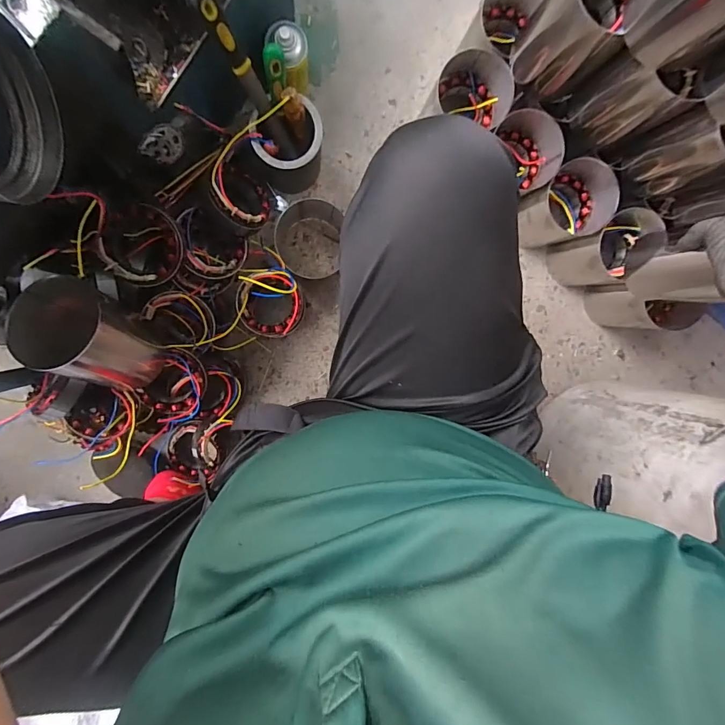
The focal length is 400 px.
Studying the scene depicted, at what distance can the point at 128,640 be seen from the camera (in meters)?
0.38

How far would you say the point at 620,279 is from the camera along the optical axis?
2.332 ft

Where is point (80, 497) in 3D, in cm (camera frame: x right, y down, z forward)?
(-58.3, 27.9, 79.3)

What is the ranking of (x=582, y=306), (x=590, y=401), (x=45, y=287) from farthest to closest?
(x=582, y=306) > (x=590, y=401) > (x=45, y=287)

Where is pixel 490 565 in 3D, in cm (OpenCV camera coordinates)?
(6.8, 10.9, 21.6)

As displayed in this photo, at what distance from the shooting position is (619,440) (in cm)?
64.2

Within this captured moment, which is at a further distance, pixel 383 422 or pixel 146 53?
pixel 146 53

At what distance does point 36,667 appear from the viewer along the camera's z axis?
32.6cm

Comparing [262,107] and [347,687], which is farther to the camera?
[262,107]

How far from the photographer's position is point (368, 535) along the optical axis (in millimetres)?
261

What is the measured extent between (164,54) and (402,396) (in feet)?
1.69

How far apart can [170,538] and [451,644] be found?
368mm

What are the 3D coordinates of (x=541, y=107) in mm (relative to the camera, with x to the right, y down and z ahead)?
(284, -407, 654)

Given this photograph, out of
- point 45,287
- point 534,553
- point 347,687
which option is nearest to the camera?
point 347,687

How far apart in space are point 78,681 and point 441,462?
38.2cm

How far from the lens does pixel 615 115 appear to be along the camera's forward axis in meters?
0.64

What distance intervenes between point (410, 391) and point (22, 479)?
2.791ft

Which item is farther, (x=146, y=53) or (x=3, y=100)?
(x=146, y=53)

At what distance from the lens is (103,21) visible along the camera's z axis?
1.511 feet

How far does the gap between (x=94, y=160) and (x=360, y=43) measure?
51.5 cm

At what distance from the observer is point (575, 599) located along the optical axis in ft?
0.64

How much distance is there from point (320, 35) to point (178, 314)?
574 millimetres

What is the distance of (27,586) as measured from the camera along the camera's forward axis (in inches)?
13.62
